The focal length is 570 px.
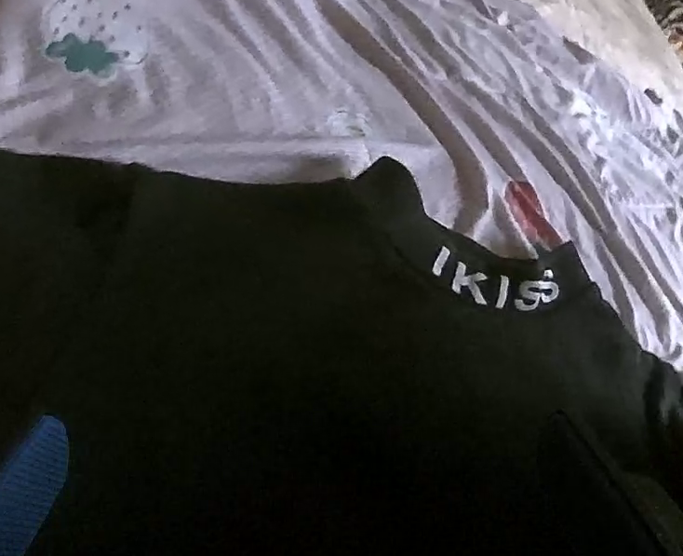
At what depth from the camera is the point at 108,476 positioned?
0.156 m

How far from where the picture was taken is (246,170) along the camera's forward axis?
257 mm

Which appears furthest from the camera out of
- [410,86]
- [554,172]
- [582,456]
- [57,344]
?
[554,172]

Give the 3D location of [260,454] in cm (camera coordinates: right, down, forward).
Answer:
(-2.6, 5.9, 18.4)

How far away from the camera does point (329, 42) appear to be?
0.359 metres

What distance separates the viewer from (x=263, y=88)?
0.295 m

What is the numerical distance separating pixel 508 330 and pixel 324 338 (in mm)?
113

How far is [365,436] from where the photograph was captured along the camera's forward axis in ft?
0.687

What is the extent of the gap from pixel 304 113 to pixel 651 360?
279mm

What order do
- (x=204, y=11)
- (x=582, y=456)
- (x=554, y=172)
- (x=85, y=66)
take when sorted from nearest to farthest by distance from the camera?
1. (x=582, y=456)
2. (x=85, y=66)
3. (x=204, y=11)
4. (x=554, y=172)

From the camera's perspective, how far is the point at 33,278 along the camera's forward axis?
0.564 ft

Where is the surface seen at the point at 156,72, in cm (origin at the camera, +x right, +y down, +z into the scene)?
(-9.0, -10.2, 26.0)

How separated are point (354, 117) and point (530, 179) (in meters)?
0.149

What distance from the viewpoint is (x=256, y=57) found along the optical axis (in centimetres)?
30.5

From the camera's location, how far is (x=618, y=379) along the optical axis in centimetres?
31.6

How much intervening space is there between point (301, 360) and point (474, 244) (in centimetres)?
14.0

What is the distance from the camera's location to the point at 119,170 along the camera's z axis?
0.207 m

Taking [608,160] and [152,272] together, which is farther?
[608,160]

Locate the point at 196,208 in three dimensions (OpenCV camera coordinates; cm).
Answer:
(-5.7, -2.7, 22.0)

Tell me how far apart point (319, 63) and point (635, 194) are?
0.331 metres

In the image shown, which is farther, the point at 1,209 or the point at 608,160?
the point at 608,160

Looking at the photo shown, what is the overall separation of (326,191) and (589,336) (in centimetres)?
18.1

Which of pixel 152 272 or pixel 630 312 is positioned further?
pixel 630 312
